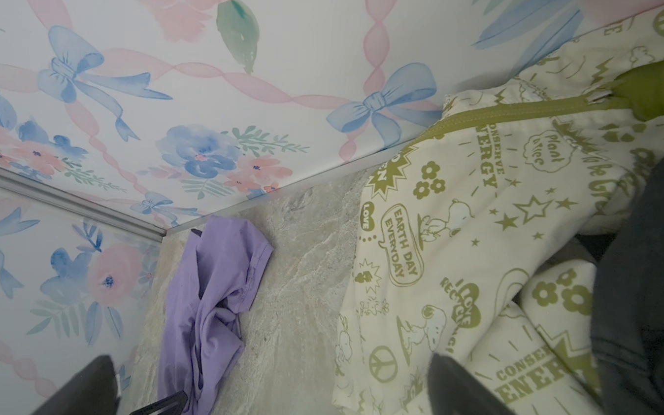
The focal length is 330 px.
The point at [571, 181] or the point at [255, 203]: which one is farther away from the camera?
point at [255, 203]
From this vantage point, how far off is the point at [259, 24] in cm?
33.6
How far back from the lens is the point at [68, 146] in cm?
51.4
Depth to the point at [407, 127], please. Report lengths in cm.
48.5
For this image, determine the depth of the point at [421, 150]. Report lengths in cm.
35.5
